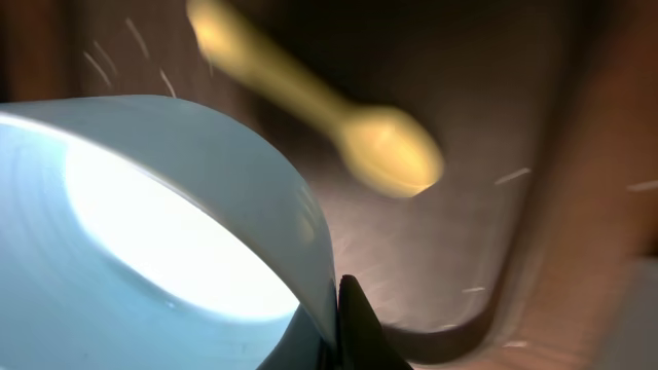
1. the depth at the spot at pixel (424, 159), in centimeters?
19.0 cm
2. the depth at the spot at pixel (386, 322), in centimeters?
22.4 cm
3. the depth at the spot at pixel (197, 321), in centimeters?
14.1 cm
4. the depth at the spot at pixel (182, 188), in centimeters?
6.6 cm
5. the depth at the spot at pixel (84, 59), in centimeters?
22.6 cm
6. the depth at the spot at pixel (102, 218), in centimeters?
12.9 cm
